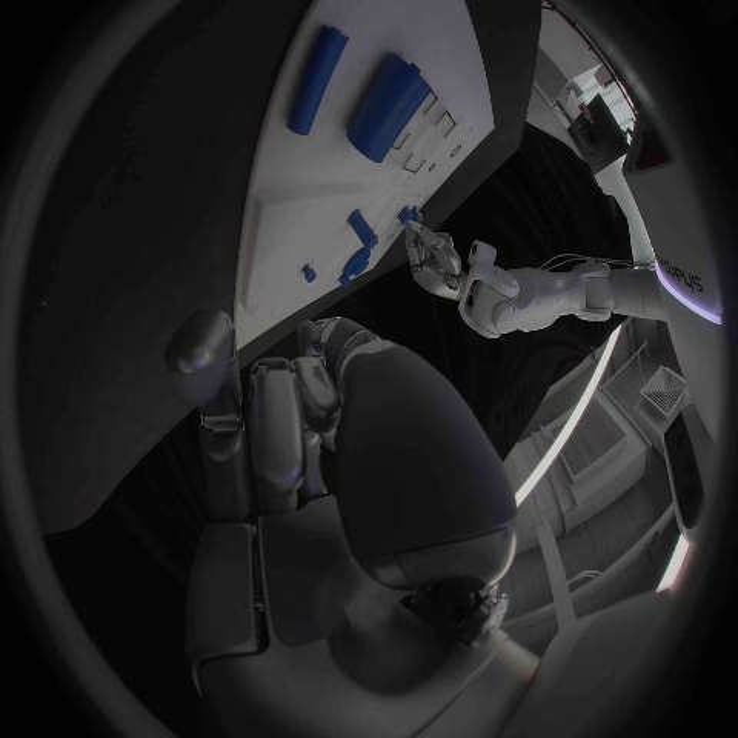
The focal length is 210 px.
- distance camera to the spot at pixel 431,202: 38 cm
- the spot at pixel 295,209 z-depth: 13 cm
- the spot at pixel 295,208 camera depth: 13 cm
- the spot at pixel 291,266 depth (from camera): 19 cm
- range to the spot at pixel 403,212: 30 cm
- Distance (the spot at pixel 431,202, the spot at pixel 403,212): 14 cm
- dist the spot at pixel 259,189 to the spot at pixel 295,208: 3 cm
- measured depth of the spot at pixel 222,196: 9 cm
